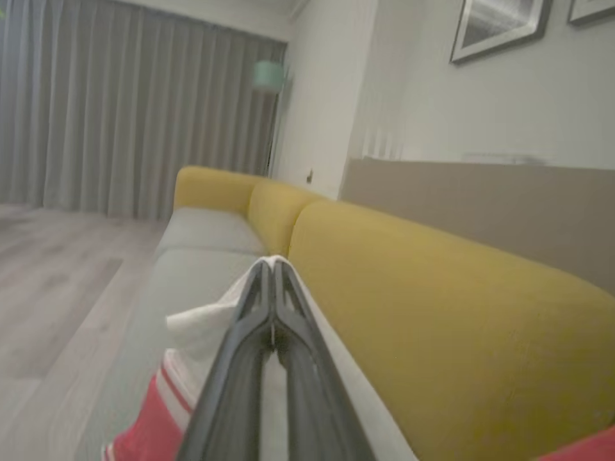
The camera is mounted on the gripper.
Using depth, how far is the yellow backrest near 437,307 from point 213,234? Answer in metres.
1.33 m.

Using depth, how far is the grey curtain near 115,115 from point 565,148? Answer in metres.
3.50 m.

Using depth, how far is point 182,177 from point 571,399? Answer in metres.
2.58 m.

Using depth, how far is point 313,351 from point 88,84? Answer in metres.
3.83 m.

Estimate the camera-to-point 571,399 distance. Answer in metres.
0.49 m.

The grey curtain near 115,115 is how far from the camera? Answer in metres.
3.01 m.

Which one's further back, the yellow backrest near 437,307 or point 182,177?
Point 182,177.

